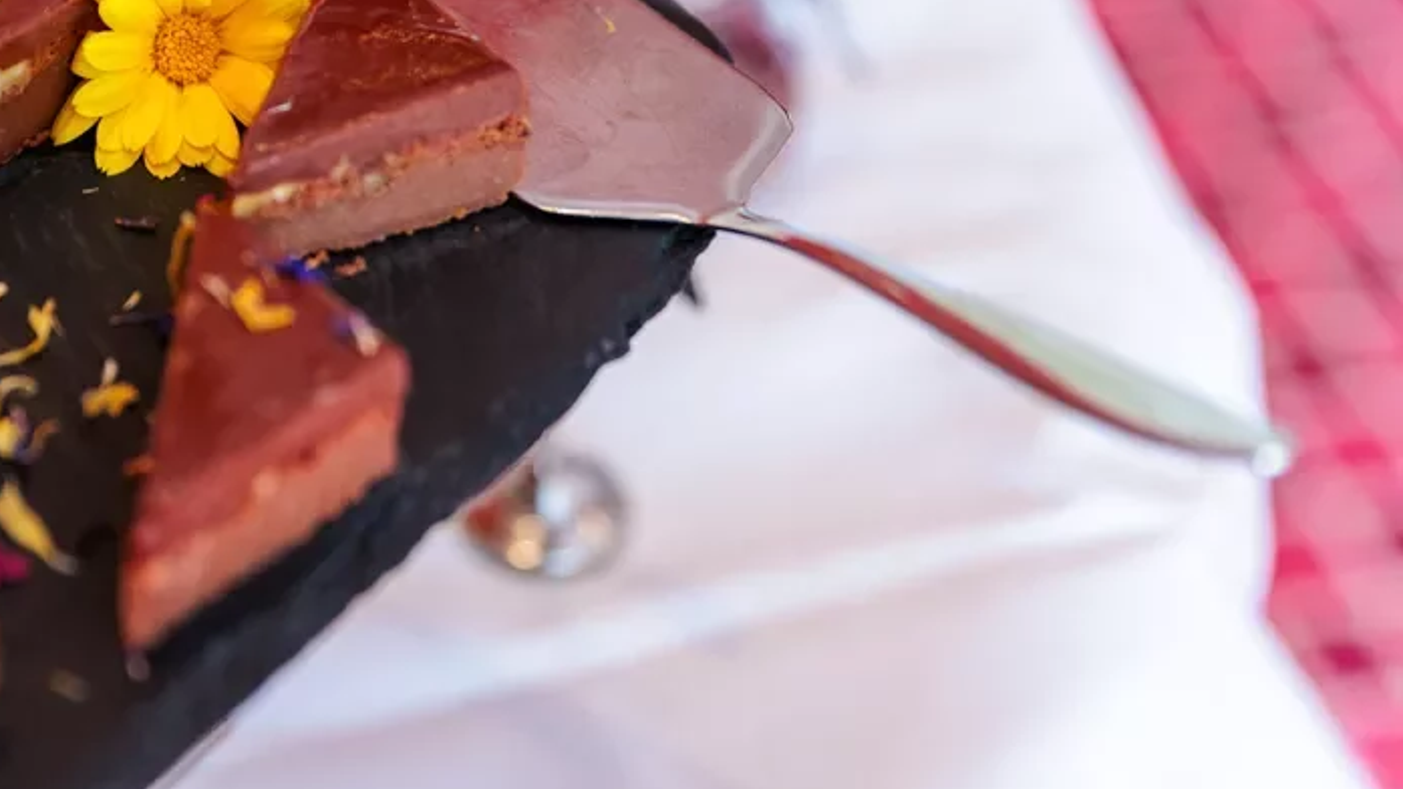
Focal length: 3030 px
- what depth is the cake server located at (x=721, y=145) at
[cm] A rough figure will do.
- 57 cm.
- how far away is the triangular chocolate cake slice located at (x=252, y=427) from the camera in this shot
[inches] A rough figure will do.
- 20 in.
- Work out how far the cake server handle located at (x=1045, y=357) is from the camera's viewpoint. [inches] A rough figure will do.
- 22 in.
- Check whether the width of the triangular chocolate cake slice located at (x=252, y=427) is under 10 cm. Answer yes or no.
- Yes.
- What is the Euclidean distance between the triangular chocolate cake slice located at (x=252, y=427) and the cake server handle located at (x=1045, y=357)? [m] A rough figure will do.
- 0.16 m.
